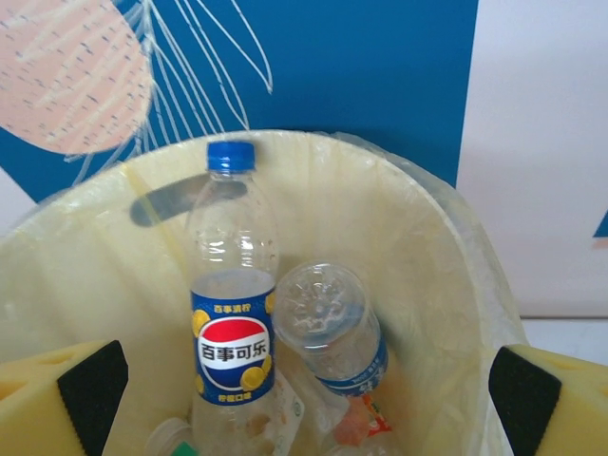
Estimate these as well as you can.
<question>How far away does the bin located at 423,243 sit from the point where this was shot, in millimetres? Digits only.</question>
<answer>177</answer>
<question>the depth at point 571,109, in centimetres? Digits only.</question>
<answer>25.1</answer>
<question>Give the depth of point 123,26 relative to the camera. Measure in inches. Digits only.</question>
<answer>9.6</answer>
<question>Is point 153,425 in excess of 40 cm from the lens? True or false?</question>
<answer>false</answer>
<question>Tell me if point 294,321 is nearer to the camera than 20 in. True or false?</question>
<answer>true</answer>
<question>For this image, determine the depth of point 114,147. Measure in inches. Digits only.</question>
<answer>12.6</answer>
